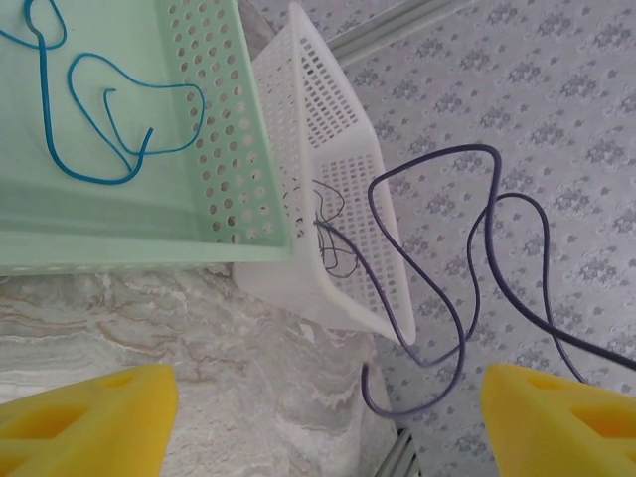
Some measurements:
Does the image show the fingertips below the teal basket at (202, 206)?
Yes.
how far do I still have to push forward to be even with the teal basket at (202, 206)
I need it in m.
About 0.232 m.
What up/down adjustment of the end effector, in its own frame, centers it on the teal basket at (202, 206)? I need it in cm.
Go 4.2 cm down.
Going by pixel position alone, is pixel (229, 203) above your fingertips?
Yes.
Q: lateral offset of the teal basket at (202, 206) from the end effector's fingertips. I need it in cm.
It comes to 10.4 cm left.
